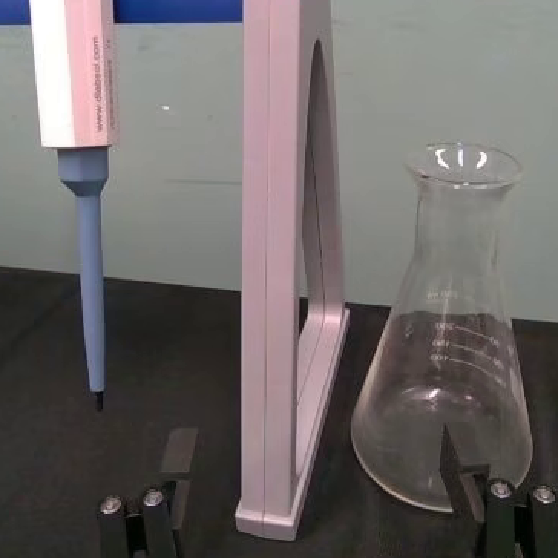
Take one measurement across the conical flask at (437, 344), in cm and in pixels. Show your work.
True size ~ 15.4 cm
Endpoints: (429, 147), (444, 510)
Apparent size = sqrt((444 - 429)**2 + (510 - 147)**2) = 363 px
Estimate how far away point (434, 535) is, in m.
0.253
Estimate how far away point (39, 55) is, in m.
0.204
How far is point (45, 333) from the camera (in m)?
0.398
